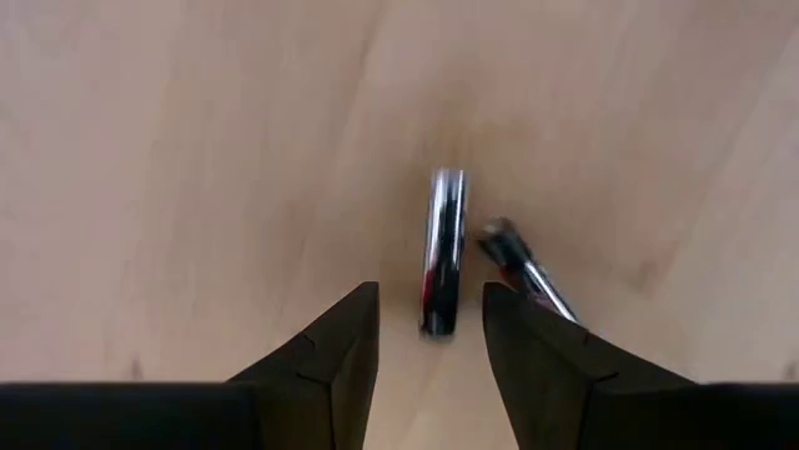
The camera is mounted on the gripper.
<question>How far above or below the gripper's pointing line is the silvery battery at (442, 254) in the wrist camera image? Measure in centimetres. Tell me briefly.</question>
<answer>1.5 centimeters up in the wrist view.</answer>
